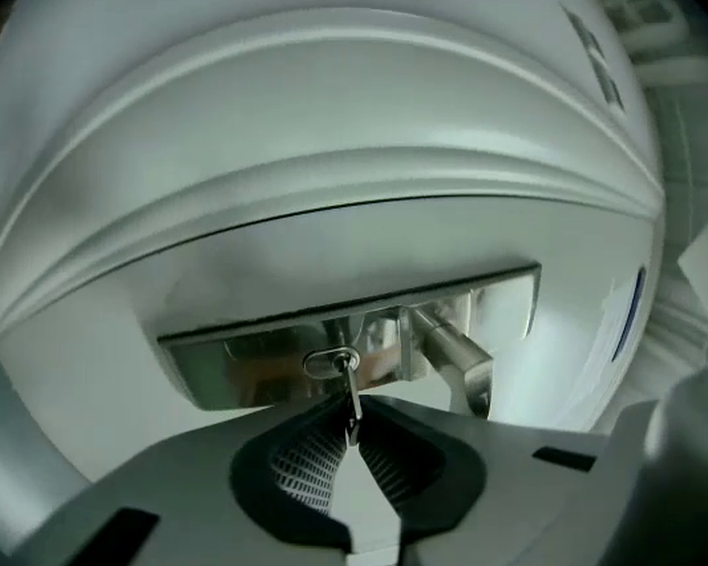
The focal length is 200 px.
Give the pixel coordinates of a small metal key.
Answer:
(354, 395)

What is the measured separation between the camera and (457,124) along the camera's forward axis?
0.093m

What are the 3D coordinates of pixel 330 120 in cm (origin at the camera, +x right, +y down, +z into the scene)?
(-1.1, -7.9, 8.3)

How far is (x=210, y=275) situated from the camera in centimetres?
10.3

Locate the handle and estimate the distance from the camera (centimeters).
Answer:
[456, 356], 10.7 centimeters

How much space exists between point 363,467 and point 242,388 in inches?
7.15

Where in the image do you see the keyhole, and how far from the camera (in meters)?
(330,362), 0.123 meters

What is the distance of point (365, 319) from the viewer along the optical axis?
0.119 metres

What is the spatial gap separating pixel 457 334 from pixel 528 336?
146 mm

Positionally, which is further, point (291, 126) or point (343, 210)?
point (343, 210)

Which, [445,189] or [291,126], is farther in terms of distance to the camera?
[445,189]

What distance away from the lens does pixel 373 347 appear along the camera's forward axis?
125mm

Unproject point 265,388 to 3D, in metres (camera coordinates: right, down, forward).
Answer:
(-0.061, 0.072, 0.119)

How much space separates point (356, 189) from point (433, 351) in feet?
0.360

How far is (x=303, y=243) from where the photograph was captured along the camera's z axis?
110 mm

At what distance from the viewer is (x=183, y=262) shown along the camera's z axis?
0.098m

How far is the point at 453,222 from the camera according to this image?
125 millimetres

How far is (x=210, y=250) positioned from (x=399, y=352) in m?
0.134

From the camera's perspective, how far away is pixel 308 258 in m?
0.113

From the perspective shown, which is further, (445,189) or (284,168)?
(445,189)
